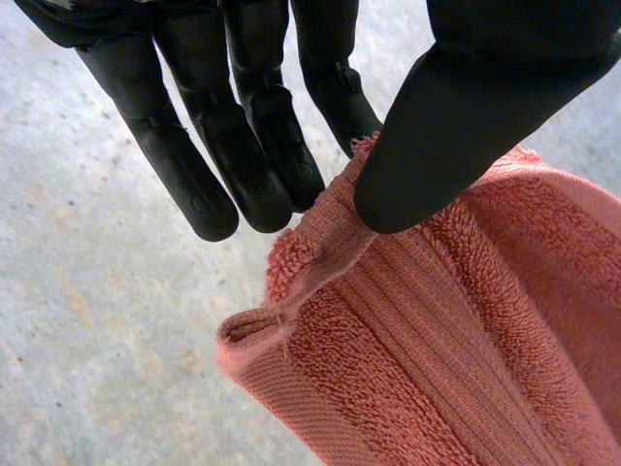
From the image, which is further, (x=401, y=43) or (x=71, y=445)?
(x=401, y=43)

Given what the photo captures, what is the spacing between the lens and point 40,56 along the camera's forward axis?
2.165 ft

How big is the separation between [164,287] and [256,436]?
0.292m

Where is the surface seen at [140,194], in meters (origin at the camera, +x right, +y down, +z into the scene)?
(-0.296, -0.072, 0.656)

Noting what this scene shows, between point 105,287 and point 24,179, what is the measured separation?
226mm

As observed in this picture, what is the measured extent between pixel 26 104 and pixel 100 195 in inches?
7.93

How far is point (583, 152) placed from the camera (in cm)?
87.4

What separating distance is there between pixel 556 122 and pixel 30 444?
1183 millimetres

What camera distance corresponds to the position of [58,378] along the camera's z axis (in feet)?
1.935

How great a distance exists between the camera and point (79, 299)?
613 mm

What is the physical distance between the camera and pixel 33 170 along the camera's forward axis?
2.069 ft

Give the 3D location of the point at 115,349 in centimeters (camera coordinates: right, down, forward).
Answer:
(-31.5, 18.4, 61.0)

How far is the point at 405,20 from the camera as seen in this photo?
0.815 m

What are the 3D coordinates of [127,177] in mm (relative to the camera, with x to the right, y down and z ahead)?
(-318, -102, 656)

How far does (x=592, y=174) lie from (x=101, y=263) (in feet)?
3.421

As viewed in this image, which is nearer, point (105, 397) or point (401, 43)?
point (105, 397)

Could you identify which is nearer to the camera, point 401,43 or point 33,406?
point 33,406

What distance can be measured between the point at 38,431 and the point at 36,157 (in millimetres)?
436

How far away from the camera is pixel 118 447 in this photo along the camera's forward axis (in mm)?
590

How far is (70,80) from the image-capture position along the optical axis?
0.664 m

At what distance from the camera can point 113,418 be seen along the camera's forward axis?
594 millimetres
